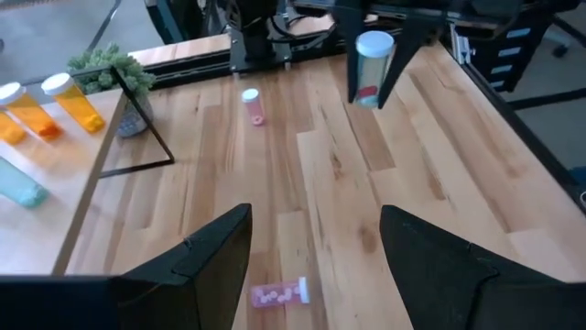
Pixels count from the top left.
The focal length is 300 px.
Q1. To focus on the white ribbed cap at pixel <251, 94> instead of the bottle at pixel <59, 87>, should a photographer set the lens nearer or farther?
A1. Farther.

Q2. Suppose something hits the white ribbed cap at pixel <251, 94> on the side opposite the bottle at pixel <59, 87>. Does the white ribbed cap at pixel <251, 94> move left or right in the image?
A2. Left.

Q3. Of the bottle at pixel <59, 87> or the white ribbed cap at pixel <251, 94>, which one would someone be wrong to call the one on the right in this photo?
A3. The bottle.

